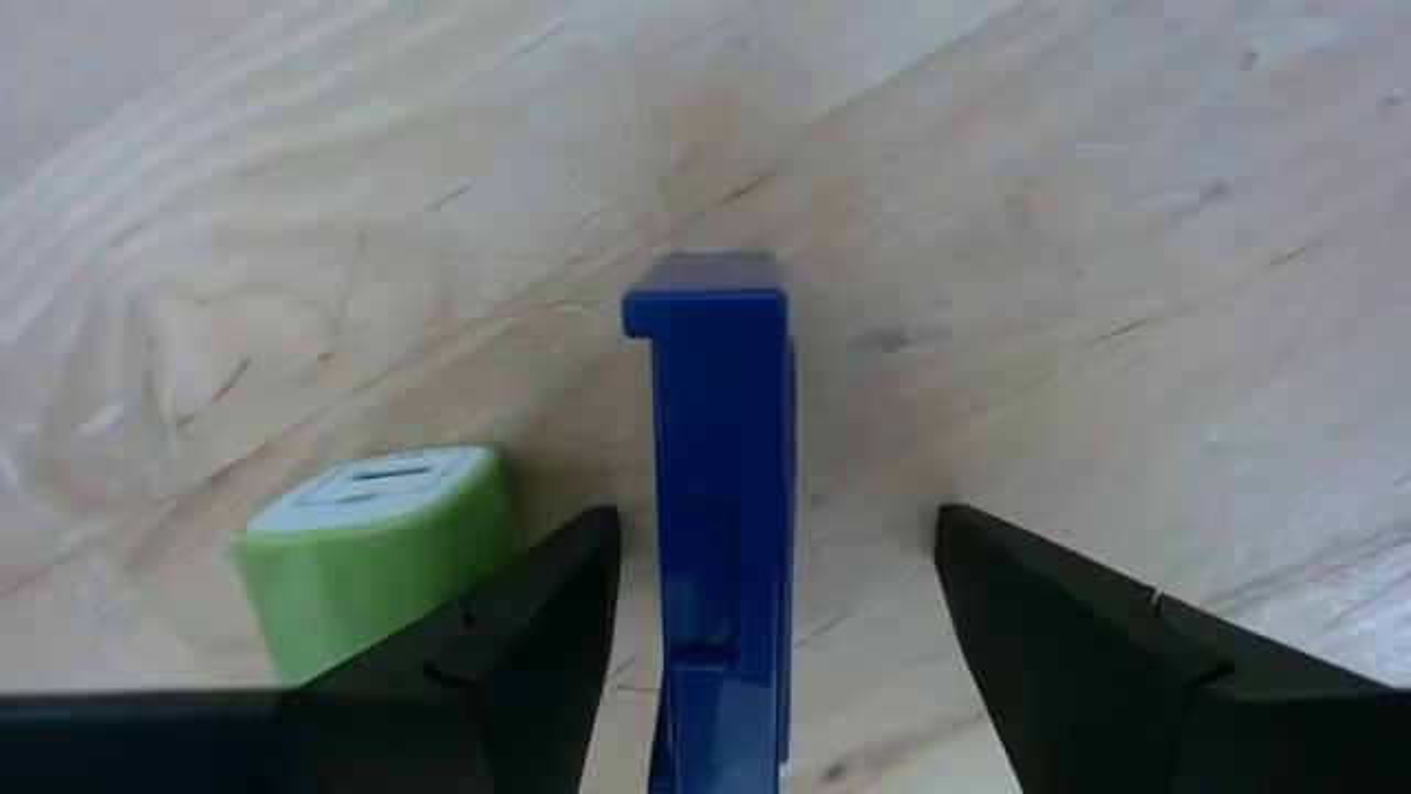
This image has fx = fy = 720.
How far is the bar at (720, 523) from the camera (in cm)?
8.1
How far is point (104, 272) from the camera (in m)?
0.110
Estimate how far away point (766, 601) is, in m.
0.083
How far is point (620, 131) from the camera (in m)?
0.102
